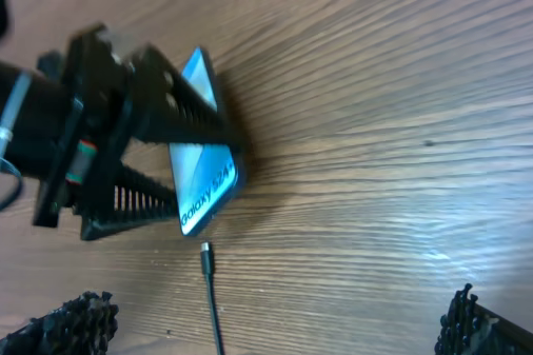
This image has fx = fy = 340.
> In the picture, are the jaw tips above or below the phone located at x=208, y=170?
below
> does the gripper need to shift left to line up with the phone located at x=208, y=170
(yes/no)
yes
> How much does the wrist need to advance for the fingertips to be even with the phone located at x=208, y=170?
0.149 metres
